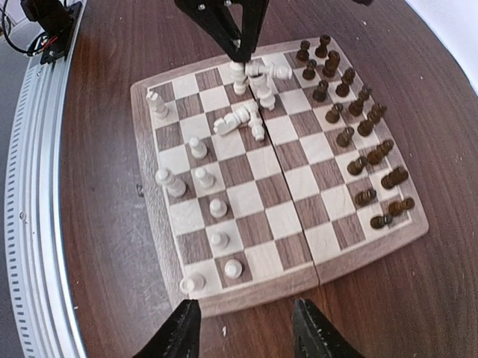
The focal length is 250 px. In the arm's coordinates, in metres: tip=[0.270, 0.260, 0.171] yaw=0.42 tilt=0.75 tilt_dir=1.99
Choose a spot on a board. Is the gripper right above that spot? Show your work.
Board: pixel (296, 227)
Spot straight below the gripper: (247, 285)
Error right in the image ≈ 0.046 m
Error up in the image ≈ 0.053 m
Image right, in the arm's axes = (cos(yaw), sin(yaw)) = (cos(0.42), sin(0.42)) = (0.913, 0.408)
Image up, in the arm's axes = (-sin(yaw), cos(yaw)) = (-0.408, 0.913)
Move = error right × image right + error up × image up = 0.046 × (0.913, 0.408) + 0.053 × (-0.408, 0.913) = (0.020, 0.067) m
Goal = tip + move = (0.270, 0.260) + (0.020, 0.067) = (0.290, 0.327) m
Distance to move = √(0.020² + 0.067²) = 0.070 m
Lined up (within 0.02 m)? 0.070 ≥ 0.02, so no
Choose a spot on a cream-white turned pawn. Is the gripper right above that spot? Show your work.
Cream-white turned pawn: pixel (218, 206)
Spot straight below the gripper: (247, 285)
Error right in the image ≈ -0.026 m
Error up in the image ≈ 0.073 m
Image right, in the arm's axes = (cos(yaw), sin(yaw)) = (cos(0.42), sin(0.42)) = (0.913, 0.408)
Image up, in the arm's axes = (-sin(yaw), cos(yaw)) = (-0.408, 0.913)
Move = error right × image right + error up × image up = -0.026 × (0.913, 0.408) + 0.073 × (-0.408, 0.913) = (-0.054, 0.056) m
Goal = tip + move = (0.270, 0.260) + (-0.054, 0.056) = (0.216, 0.316) m
Distance to move = √((-0.054)² + 0.056²) = 0.078 m
Lined up (within 0.02 m)? 0.078 ≥ 0.02, so no
